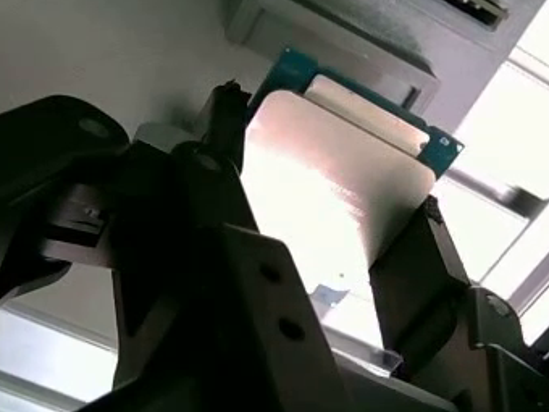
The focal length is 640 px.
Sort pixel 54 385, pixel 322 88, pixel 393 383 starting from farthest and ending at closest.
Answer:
pixel 54 385 → pixel 322 88 → pixel 393 383

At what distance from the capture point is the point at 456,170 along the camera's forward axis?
205 mm

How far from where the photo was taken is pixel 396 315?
0.142m

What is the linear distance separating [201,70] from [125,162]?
2.90 inches

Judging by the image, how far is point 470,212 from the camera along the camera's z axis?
0.213m

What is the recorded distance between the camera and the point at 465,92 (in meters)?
0.188

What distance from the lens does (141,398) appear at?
0.074m

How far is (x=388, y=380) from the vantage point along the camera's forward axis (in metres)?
0.095

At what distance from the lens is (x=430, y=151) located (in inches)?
6.13

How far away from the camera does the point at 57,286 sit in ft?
0.718

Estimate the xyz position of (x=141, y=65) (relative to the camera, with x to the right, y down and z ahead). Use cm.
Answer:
(-3.8, -4.0, 18.2)

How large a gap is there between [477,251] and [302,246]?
91mm

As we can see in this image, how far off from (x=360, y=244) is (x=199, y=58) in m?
0.070

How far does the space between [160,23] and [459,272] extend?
104 millimetres

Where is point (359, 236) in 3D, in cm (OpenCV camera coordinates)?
(2.1, 0.8, 15.7)

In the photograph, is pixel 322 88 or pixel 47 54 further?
pixel 47 54

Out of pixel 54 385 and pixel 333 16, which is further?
pixel 54 385

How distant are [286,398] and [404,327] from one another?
7.0 cm

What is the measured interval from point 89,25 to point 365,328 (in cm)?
14.5

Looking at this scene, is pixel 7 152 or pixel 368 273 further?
pixel 368 273

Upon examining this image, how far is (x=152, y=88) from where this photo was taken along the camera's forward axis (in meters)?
0.185

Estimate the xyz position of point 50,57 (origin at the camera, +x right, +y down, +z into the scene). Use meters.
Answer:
(-0.063, -0.042, 0.180)

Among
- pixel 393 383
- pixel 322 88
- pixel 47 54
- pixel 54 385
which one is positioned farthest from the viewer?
pixel 54 385
